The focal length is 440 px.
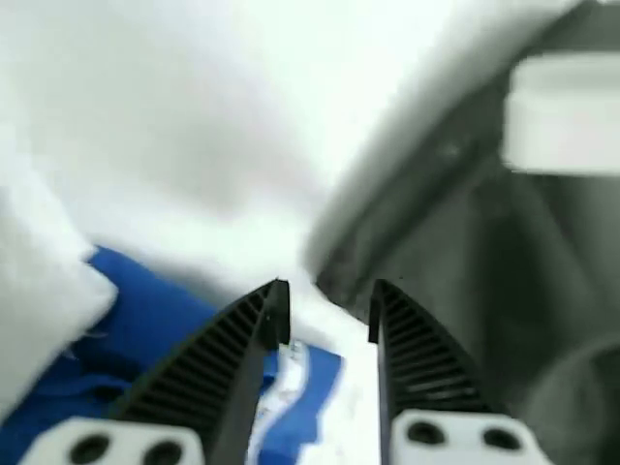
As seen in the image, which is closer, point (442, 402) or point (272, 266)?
point (442, 402)

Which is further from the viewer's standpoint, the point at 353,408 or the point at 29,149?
the point at 353,408

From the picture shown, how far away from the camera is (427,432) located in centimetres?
7.6

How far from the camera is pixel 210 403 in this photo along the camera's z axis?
8.5 cm

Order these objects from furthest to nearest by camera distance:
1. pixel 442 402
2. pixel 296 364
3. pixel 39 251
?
pixel 296 364
pixel 39 251
pixel 442 402

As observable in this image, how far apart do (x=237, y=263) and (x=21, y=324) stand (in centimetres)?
6.4

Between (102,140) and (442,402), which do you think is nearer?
(442,402)

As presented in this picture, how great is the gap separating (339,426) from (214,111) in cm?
12.5

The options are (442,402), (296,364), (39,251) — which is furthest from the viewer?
(296,364)

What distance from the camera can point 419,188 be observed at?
0.148 metres

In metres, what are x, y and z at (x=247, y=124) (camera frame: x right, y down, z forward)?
(-0.019, -0.034, 0.136)

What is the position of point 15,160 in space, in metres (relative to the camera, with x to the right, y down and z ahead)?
(-0.083, -0.020, 0.124)

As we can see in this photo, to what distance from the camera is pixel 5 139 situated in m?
0.125

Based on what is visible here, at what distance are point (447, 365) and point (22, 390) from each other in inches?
4.80

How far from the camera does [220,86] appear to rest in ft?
0.437

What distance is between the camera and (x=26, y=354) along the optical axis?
0.416 feet

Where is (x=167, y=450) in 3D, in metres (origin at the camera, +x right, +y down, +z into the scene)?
(-0.023, 0.036, 0.072)

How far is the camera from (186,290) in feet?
0.500

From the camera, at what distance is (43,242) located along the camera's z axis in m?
0.120

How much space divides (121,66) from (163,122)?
20mm

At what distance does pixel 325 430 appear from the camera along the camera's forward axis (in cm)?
17.2

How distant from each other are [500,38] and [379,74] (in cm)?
3.6

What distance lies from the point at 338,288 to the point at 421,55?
0.079 m
